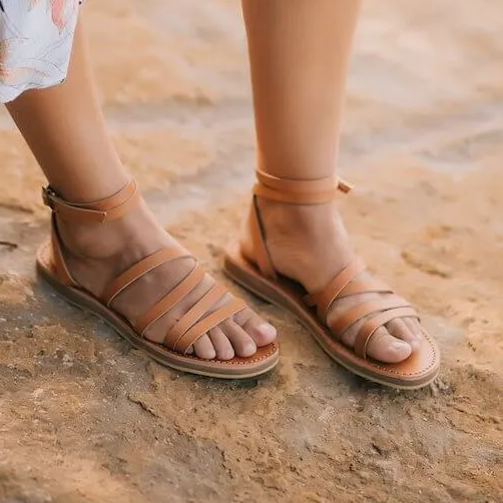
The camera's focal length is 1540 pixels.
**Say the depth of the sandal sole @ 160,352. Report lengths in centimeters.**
129.6 cm

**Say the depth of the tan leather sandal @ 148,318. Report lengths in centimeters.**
130.7 cm

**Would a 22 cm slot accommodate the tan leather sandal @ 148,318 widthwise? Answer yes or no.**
yes

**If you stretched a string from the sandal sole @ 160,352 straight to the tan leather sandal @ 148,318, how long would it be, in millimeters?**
31 mm

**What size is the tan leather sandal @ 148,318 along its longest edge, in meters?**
0.239 m

